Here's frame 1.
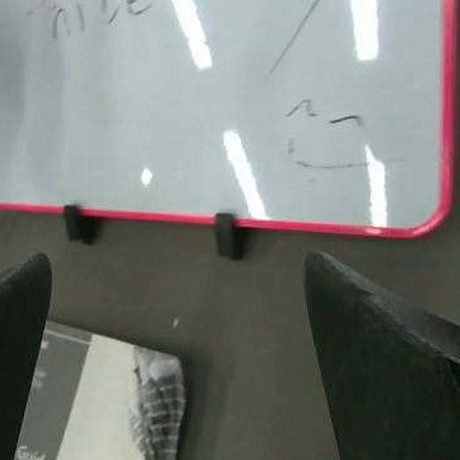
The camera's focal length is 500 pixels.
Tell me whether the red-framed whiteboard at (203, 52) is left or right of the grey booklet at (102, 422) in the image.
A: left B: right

B

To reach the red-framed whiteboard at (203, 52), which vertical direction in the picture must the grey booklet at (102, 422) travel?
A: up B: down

A

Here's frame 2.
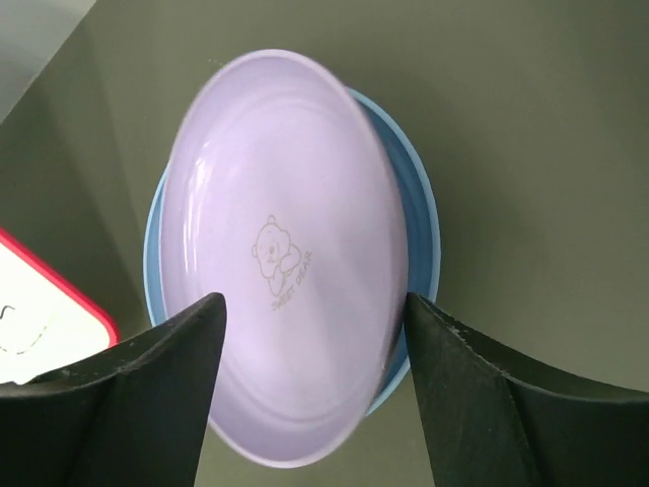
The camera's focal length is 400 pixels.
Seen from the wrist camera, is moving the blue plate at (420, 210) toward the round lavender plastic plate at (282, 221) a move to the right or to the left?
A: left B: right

A

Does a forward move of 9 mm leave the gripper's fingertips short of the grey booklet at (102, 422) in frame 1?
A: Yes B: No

A

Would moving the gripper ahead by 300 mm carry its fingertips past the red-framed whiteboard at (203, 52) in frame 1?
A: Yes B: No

A

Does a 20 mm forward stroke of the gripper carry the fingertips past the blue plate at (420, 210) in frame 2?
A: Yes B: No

B

